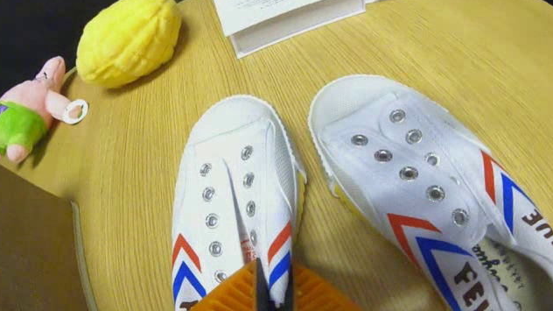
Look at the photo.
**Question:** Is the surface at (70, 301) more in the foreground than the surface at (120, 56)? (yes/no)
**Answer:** yes

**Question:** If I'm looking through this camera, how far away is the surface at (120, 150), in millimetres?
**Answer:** 286 mm

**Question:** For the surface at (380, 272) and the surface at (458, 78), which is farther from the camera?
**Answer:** the surface at (458, 78)

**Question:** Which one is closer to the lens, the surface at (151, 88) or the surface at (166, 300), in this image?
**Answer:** the surface at (166, 300)

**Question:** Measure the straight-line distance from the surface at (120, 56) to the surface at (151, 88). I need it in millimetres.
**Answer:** 64 mm

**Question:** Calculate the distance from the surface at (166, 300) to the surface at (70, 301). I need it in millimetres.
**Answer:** 97 mm

